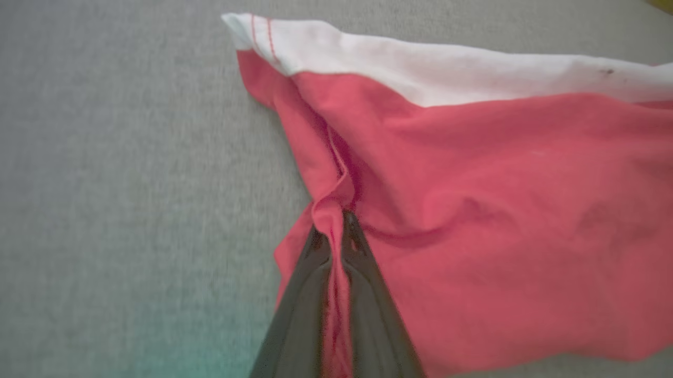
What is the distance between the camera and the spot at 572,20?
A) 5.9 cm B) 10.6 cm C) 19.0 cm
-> C
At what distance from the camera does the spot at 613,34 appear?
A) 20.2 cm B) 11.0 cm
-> A
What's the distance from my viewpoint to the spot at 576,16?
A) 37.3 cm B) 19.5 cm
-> B
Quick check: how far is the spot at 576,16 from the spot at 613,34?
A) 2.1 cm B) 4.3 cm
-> B
